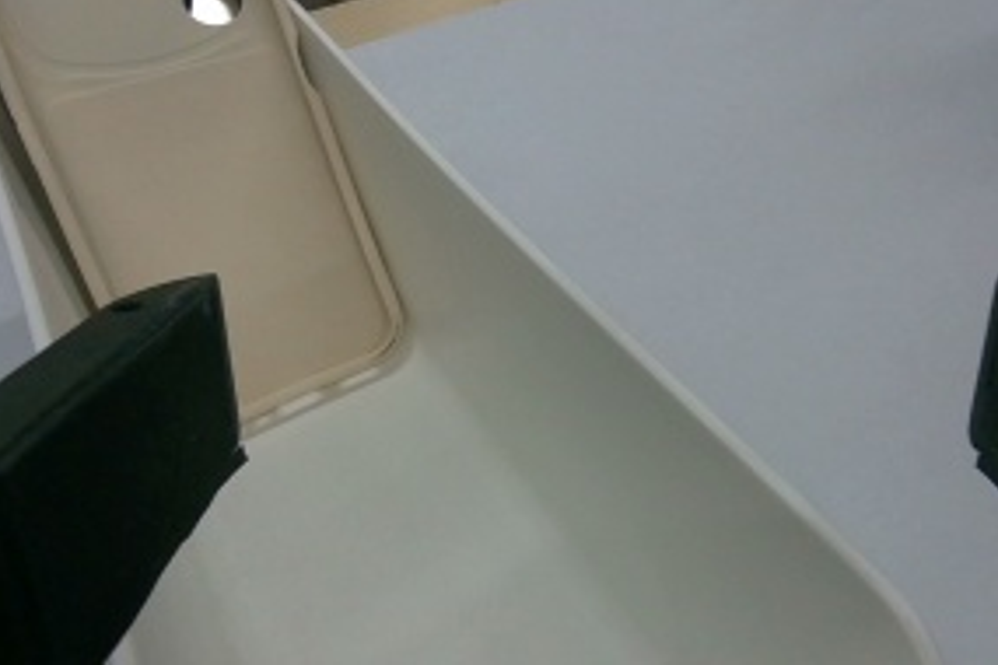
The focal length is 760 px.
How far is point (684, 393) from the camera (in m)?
0.14
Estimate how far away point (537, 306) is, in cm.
17.0
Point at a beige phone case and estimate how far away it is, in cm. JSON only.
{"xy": [162, 103], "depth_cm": 23.8}
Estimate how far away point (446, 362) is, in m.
0.24
